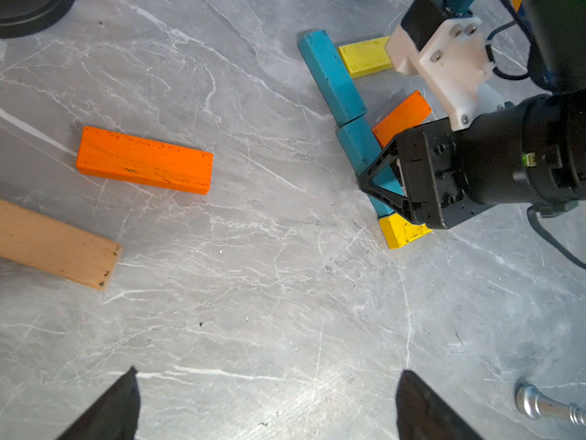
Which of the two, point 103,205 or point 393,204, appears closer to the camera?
point 103,205

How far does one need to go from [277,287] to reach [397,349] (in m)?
0.129

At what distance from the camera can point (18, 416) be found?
0.167m

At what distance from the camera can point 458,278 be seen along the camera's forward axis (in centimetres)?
34.0

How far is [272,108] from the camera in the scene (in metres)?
0.281

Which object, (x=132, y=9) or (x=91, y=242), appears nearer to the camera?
(x=91, y=242)

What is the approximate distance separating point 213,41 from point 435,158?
208 millimetres

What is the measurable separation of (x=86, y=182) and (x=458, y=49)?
10.82 inches

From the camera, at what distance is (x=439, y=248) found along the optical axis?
33.7 cm

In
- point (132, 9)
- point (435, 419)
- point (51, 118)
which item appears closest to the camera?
point (435, 419)

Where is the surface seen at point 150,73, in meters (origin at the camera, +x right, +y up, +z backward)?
(-0.116, 0.111, -0.238)

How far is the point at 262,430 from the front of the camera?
0.736ft

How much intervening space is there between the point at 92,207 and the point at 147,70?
0.112m

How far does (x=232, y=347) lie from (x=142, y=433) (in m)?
0.074

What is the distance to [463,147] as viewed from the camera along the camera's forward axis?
0.697ft

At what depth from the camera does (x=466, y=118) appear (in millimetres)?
219

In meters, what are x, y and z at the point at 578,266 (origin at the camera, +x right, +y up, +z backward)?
(0.376, -0.058, -0.436)

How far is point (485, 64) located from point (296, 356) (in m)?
0.246

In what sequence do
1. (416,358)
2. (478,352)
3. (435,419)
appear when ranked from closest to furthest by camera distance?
(435,419) → (416,358) → (478,352)

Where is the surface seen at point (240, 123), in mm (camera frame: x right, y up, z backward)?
(-47, 79, -264)

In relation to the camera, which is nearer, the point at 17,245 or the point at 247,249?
the point at 17,245

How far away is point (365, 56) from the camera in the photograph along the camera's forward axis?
32.5 cm

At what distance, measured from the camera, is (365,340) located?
277 mm
